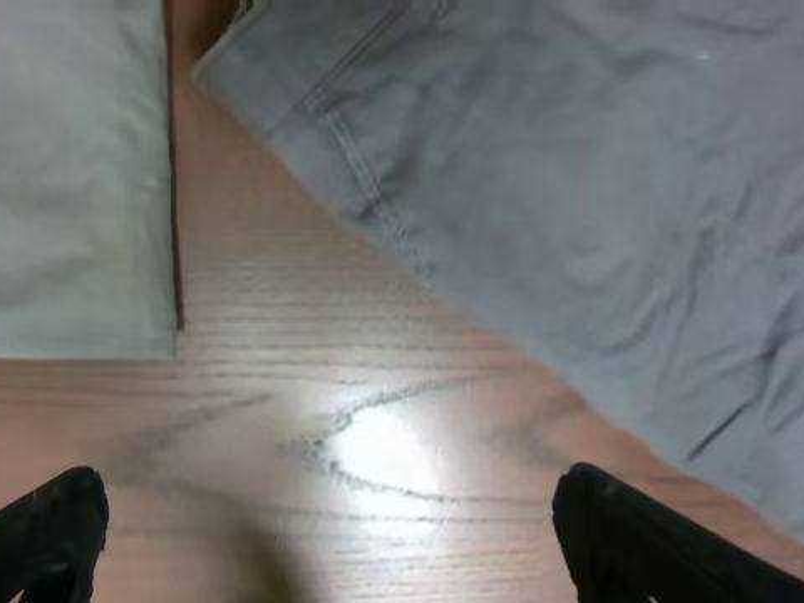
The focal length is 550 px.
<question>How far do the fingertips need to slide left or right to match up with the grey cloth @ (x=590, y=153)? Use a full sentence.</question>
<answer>Lining my fingers up with the grey cloth @ (x=590, y=153) takes a sideways move of 11.9cm to the right.</answer>
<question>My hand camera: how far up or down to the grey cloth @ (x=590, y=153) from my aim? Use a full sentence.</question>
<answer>To line the gripper up with the grey cloth @ (x=590, y=153) in its own frame, it must move 2.4cm up.</answer>
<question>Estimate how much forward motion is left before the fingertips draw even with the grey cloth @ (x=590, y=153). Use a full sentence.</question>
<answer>Measured along the approach axis, the fingertips are short of the grey cloth @ (x=590, y=153) by 18.2cm.</answer>
